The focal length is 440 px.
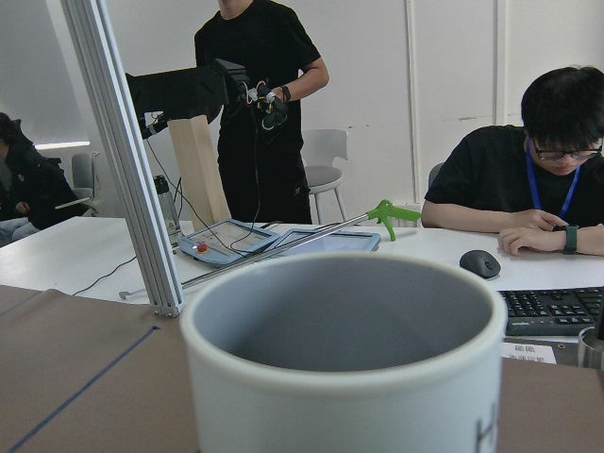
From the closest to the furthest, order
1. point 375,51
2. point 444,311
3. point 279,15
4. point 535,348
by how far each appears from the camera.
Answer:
1. point 444,311
2. point 535,348
3. point 279,15
4. point 375,51

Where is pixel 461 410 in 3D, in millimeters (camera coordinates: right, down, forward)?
(35, 41, 97)

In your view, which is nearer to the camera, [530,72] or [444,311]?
[444,311]

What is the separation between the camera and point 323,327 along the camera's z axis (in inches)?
6.17

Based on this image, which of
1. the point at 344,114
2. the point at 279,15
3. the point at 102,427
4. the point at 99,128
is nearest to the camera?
the point at 102,427

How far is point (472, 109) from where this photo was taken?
7.450ft

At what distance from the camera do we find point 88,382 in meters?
0.678

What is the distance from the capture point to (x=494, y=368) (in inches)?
4.35

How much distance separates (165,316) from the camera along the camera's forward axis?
81.9 centimetres

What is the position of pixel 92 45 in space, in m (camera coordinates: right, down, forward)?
(-0.308, -0.262, 0.636)

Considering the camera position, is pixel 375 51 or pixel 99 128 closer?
pixel 99 128

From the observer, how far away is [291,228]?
4.622ft

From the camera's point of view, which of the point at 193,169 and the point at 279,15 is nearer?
the point at 193,169

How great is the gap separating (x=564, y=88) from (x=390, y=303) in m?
1.041

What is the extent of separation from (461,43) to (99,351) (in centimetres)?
214.3

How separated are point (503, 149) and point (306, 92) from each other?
82.7 cm

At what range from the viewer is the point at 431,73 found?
227.4 centimetres

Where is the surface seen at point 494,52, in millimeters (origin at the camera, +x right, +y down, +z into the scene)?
(936, -847, 2138)

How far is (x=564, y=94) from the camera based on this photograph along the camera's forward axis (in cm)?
96.8

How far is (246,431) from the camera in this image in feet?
0.318

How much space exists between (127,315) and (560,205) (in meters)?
1.092

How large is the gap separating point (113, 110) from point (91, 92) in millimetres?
47
